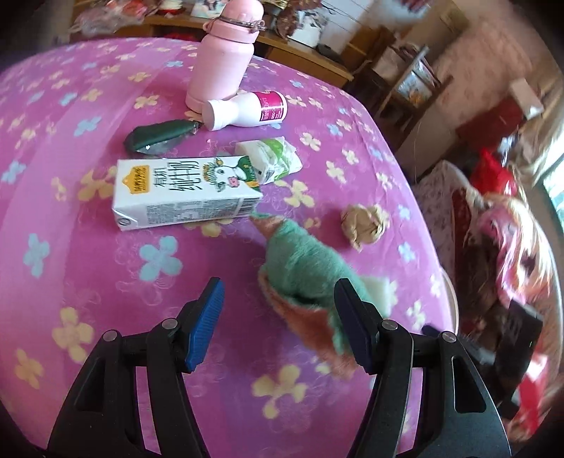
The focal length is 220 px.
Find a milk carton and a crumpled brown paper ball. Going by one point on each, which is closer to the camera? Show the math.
Milk carton: at (183, 192), depth: about 14.5 cm
Crumpled brown paper ball: at (365, 226), depth: about 21.5 cm
Comparison: 14.5 < 21.5
Closer to the camera: milk carton
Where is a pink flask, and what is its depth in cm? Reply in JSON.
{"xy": [224, 53], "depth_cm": 17.6}
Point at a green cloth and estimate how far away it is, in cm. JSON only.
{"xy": [307, 268], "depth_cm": 14.5}
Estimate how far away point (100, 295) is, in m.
0.116
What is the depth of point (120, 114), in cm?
19.2
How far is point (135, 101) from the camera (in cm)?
21.1
